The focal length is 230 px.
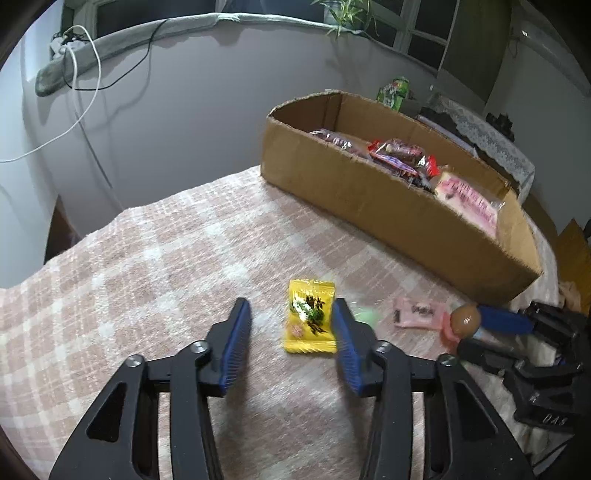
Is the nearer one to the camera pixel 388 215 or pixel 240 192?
pixel 388 215

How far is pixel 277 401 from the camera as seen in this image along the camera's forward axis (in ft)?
0.313

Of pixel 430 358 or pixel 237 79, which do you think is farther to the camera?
pixel 237 79

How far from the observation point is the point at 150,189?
20.32 inches

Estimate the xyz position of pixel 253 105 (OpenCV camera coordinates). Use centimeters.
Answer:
(-9.9, -37.3, 51.9)

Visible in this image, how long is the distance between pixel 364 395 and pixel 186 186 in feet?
2.125

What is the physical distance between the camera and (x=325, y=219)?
177 millimetres

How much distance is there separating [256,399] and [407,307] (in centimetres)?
10.9

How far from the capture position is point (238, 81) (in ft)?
1.448

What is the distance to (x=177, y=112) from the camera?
1.367 feet

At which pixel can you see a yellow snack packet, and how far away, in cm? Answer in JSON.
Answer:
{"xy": [310, 321], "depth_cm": 11.9}

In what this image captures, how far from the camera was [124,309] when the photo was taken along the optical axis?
0.108 metres

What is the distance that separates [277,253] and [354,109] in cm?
22.1

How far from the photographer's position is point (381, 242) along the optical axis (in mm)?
170

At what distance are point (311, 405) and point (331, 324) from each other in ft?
0.153

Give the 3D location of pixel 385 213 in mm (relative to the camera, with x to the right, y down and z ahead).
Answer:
(63, -21, 143)

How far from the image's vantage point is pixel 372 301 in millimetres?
137

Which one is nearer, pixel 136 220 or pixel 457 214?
pixel 457 214
